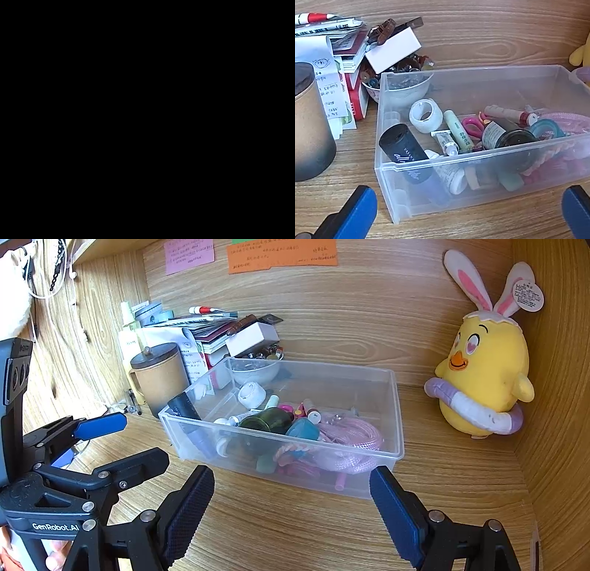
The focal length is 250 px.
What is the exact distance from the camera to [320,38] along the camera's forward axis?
0.736ft

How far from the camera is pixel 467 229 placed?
206 mm

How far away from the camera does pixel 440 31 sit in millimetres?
384

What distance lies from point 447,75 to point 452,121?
2.31 inches

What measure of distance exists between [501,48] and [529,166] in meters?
0.27

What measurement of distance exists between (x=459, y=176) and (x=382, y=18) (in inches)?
11.30

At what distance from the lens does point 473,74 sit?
1.031ft

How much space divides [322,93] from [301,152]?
9.3 centimetres

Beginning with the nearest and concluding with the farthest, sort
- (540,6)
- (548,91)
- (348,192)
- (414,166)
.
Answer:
1. (414,166)
2. (348,192)
3. (548,91)
4. (540,6)

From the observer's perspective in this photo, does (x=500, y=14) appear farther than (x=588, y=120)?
Yes

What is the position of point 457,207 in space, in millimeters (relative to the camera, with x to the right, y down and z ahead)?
(13, 84, 223)

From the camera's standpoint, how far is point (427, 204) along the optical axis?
208 mm

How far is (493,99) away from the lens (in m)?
0.34

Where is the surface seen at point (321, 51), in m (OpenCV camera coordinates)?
(-0.135, -0.074, 0.240)

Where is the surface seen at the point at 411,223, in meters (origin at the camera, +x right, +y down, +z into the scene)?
(-0.030, 0.097, 0.213)

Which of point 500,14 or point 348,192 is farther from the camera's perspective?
point 500,14

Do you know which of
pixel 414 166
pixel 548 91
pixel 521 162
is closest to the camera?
pixel 414 166

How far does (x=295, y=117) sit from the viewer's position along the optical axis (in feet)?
0.69

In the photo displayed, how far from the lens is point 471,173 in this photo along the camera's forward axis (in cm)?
19.1

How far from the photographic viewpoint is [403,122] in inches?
13.25

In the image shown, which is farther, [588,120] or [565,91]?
[565,91]

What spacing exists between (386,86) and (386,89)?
0.064 ft

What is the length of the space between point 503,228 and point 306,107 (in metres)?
0.22
